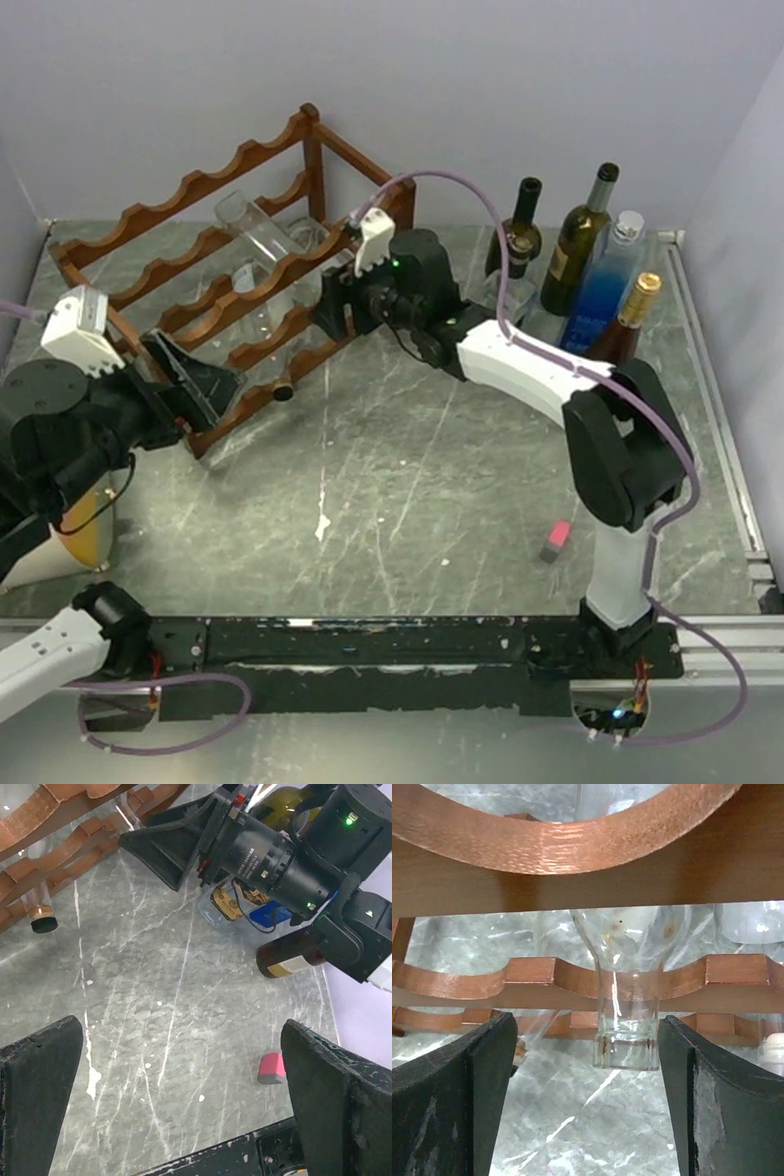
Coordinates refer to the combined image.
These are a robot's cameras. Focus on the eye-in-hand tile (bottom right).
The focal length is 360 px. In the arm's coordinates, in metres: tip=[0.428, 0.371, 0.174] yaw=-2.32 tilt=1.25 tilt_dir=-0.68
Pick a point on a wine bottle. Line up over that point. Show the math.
Wine bottle: at (627, 1005)
Going straight down, the gripper lands at: (593, 1028)
Error right in the image ≈ 0.015 m
Error up in the image ≈ 0.009 m
Image right, in the arm's axes = (cos(yaw), sin(yaw)) = (cos(-2.32), sin(-2.32)) = (-0.681, -0.732)
Image up, in the arm's axes = (-sin(yaw), cos(yaw)) = (0.732, -0.681)
Move = error right × image right + error up × image up = 0.015 × (-0.681, -0.732) + 0.009 × (0.732, -0.681) = (-0.004, -0.017) m
Target = tip + move = (0.428, 0.371) + (-0.004, -0.017) = (0.424, 0.354) m
Distance to move = √((-0.004)² + (-0.017)²) = 0.017 m
Lined up already (within 0.02 m)? 0.017 < 0.02, so yes
